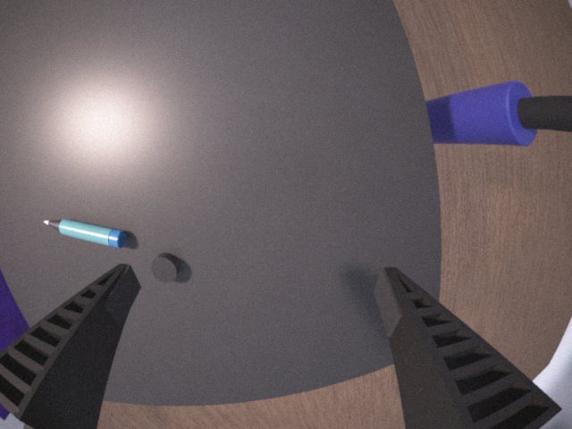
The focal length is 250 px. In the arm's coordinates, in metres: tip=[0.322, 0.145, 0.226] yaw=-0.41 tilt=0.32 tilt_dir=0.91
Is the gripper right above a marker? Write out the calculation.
Marker: pixel (89, 232)
Going straight down, the gripper lands at: (256, 213)
Offset right in the image: about -0.172 m
Offset up in the image: about -0.011 m
Image right, in the arm's axes = (cos(yaw), sin(yaw)) = (cos(-0.41), sin(-0.41)) = (0.917, -0.399)
Image up, in the arm's axes = (-sin(yaw), cos(yaw)) = (0.399, 0.917)
Move = offset right * image right + offset up * image up = -0.172 * (0.917, -0.399) + (-0.011) * (0.399, 0.917) = (-0.162, 0.059) m
Target = tip + move = (0.322, 0.145) + (-0.162, 0.059) = (0.160, 0.204) m
Distance to move = sqrt((-0.162)^2 + 0.059^2) = 0.172 m
Lined up (within 0.02 m)? 0.172 >= 0.02, so no
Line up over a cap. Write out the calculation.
Cap: pixel (165, 267)
Going straight down, the gripper lands at: (256, 213)
Offset right in the image: about -0.089 m
Offset up in the image: about -0.048 m
Image right, in the arm's axes = (cos(yaw), sin(yaw)) = (cos(-0.41), sin(-0.41)) = (0.917, -0.399)
Image up, in the arm's axes = (-sin(yaw), cos(yaw)) = (0.399, 0.917)
Move = offset right * image right + offset up * image up = -0.089 * (0.917, -0.399) + (-0.048) * (0.399, 0.917) = (-0.101, -0.009) m
Target = tip + move = (0.322, 0.145) + (-0.101, -0.009) = (0.221, 0.136) m
Distance to move = sqrt((-0.101)^2 + (-0.009)^2) = 0.101 m
Lined up before the move (within 0.02 m)? 0.101 >= 0.02, so no
